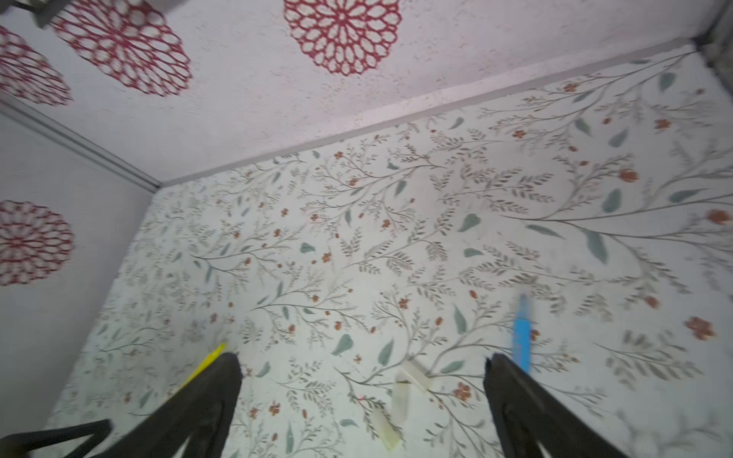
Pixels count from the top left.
**Question:** Estimate the camera's range to the spot at pixel <643, 297>.
**Answer:** 24.4 cm.

**Question:** At what distance from the camera does the spot at pixel <373, 284> appear?
**Answer:** 36.3 cm.

**Question:** Tell me how far into the scene the spot at pixel <233, 91> sits, measured from the camera.
**Answer:** 49.9 cm.

**Question:** How distant is the spot at pixel <564, 318> from the spot at pixel <373, 284>?
**Answer:** 21.8 cm.

**Question:** What's the camera depth reading for the spot at pixel <172, 384>?
**Answer:** 43.3 cm.

